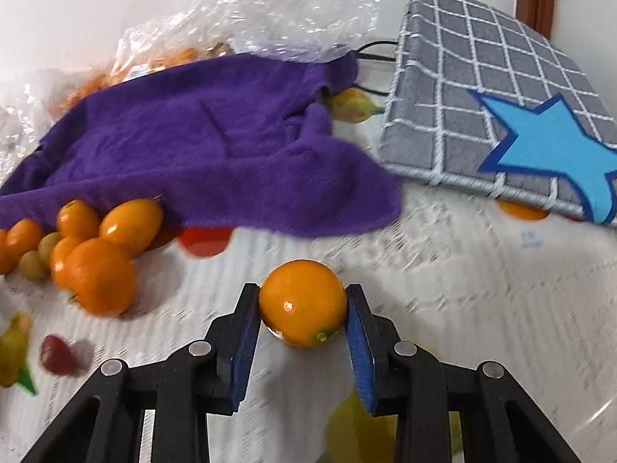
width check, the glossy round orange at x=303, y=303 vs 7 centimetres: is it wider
no
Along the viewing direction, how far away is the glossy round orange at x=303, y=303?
The depth of the glossy round orange at x=303, y=303 is 10.1 centimetres.
